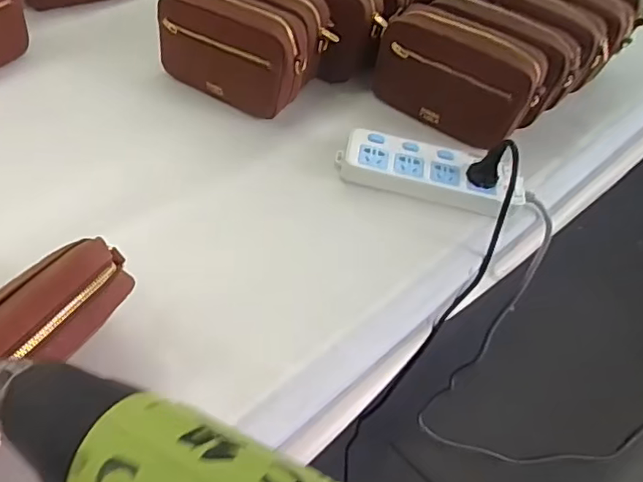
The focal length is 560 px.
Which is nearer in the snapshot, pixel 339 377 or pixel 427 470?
pixel 339 377

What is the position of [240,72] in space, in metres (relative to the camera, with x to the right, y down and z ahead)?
(-0.098, -0.202, 0.660)

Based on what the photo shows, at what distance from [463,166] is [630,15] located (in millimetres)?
301

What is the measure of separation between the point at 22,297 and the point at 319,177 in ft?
1.250

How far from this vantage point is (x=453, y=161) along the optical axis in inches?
26.12

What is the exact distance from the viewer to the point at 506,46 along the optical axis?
639 mm

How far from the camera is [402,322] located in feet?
1.835

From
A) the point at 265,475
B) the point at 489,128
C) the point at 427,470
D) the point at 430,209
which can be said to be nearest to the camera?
the point at 265,475

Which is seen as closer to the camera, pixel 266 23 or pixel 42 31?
pixel 266 23

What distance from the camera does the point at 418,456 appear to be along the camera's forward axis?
1.268m

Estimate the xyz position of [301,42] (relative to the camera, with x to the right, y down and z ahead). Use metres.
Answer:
(-0.025, -0.226, 0.639)

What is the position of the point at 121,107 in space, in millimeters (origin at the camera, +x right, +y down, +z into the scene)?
(-264, -177, 704)

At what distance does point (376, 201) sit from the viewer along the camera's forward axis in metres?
0.637

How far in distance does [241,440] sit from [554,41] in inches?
24.46

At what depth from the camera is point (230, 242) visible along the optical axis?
660 mm

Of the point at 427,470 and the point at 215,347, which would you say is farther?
the point at 427,470

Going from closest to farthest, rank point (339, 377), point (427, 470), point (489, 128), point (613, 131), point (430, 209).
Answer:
1. point (339, 377)
2. point (430, 209)
3. point (489, 128)
4. point (613, 131)
5. point (427, 470)

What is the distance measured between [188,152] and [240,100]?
0.092 meters

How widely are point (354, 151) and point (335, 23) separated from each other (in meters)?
0.176

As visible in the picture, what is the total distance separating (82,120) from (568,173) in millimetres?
610

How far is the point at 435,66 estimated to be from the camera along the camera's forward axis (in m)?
0.689

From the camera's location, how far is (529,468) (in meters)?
1.280

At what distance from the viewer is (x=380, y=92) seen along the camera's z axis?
2.490 ft
